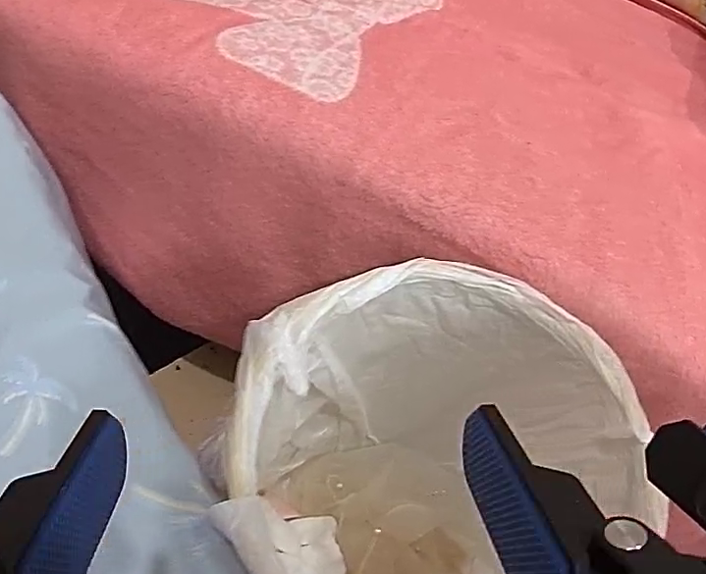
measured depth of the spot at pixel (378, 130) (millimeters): 392
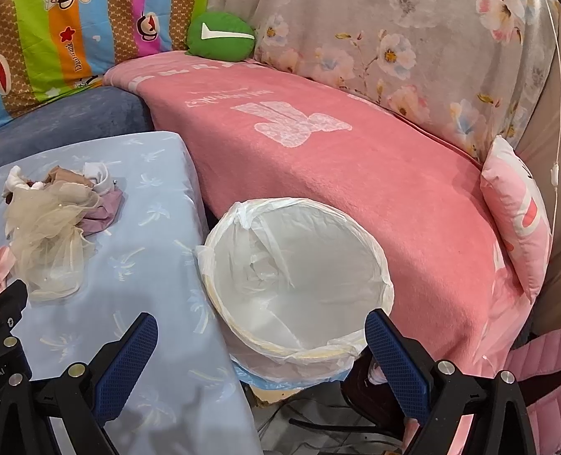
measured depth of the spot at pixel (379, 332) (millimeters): 94
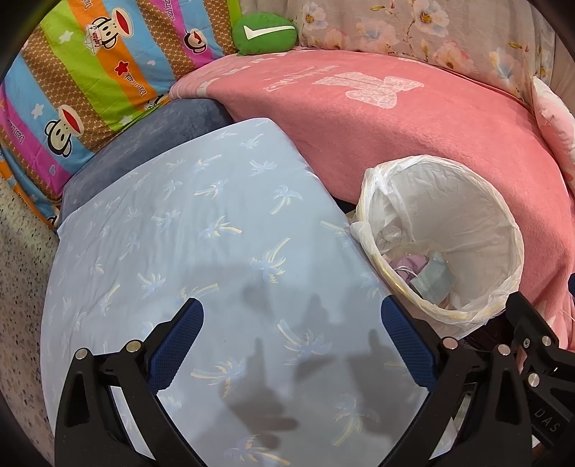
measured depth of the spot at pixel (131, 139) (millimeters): 620
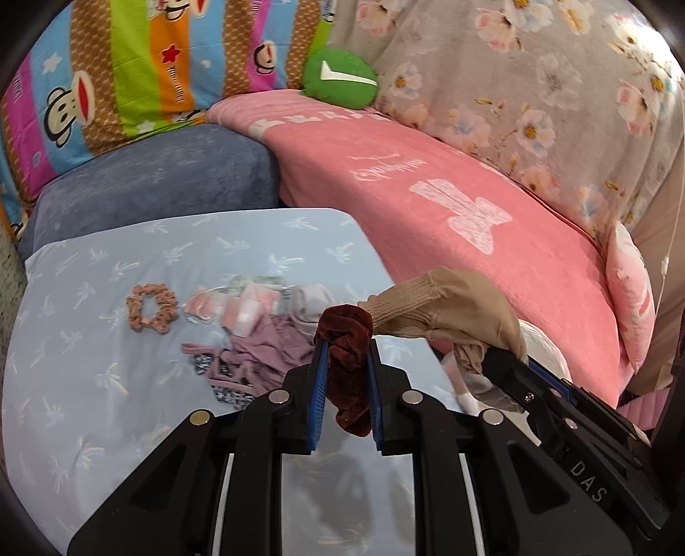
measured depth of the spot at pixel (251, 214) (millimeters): 422
